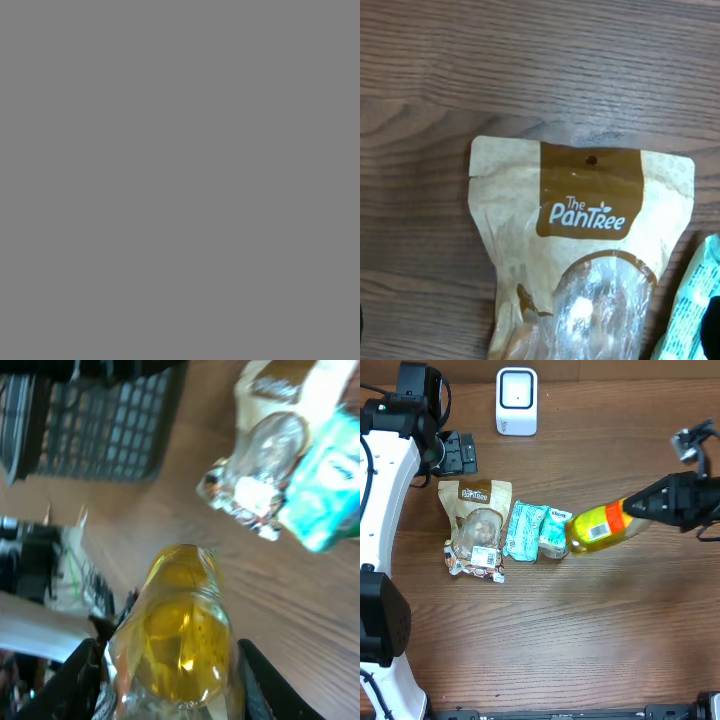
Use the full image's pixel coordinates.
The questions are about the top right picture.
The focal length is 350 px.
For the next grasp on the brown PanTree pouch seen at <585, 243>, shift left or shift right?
I'd say right.
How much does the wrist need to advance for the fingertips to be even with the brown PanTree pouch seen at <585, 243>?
Estimated 0.119 m.
